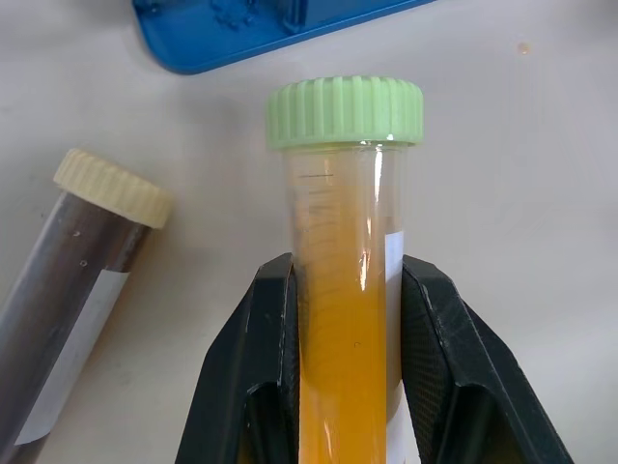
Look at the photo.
Question: Please tell me the depth of the orange-filled test tube at (345, 290) as seen from the camera.
Answer: 7.9 centimetres

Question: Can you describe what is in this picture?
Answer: A black gripper holds a clear tube of orange liquid with a light green cap over a pale surface, with a dark tube with a cream cap to the left and part of a blue plastic object at the top.

Question: Work out how far the spot at pixel (202, 105) is from the camera's viewpoint.
Answer: 14.0 centimetres

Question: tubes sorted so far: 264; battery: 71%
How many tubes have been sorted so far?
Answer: 264 tubes

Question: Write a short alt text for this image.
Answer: Gripper holding a green-capped tube of orange liquid

